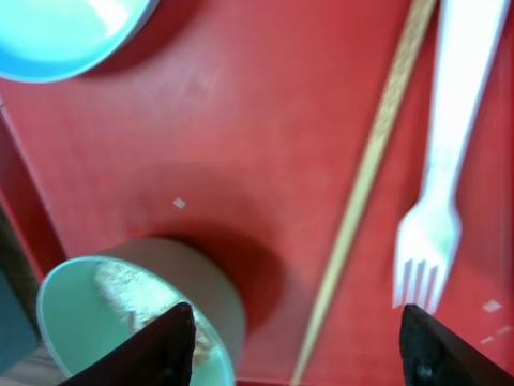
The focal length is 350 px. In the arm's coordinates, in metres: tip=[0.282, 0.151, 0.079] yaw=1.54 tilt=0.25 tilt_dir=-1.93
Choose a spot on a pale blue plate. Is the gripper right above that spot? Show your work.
Pale blue plate: at (32, 41)
Where the gripper would land: (339, 203)
Gap right in the picture ≈ -0.164 m
Gap up in the picture ≈ 0.078 m
Picture right, in the arm's axes = (cos(yaw), sin(yaw)) = (cos(1.54), sin(1.54)) = (0.031, 1.000)
Picture up, in the arm's axes = (-sin(yaw), cos(yaw)) = (-1.000, 0.031)
Move = gap right × picture right + gap up × picture up = -0.164 × (0.031, 1.000) + 0.078 × (-1.000, 0.031) = (-0.083, -0.162) m
New position = tip + move = (0.282, 0.151) + (-0.083, -0.162) = (0.199, -0.011) m
Length of the move = √((-0.083)² + (-0.162)²) = 0.182 m
Lined up (within 0.02 m)? 0.182 ≥ 0.02, so no
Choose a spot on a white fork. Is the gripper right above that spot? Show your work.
White fork: at (472, 19)
Where the gripper would land: (339, 203)
Gap right in the picture ≈ 0.049 m
Gap up in the picture ≈ 0.082 m
Picture right, in the arm's axes = (cos(yaw), sin(yaw)) = (cos(1.54), sin(1.54)) = (0.031, 1.000)
Picture up, in the arm's axes = (-sin(yaw), cos(yaw)) = (-1.000, 0.031)
Move = gap right × picture right + gap up × picture up = 0.049 × (0.031, 1.000) + 0.082 × (-1.000, 0.031) = (-0.080, 0.052) m
New position = tip + move = (0.282, 0.151) + (-0.080, 0.052) = (0.202, 0.203) m
Length of the move = √((-0.080)² + 0.052²) = 0.095 m
Lined up (within 0.02 m)? 0.095 ≥ 0.02, so no
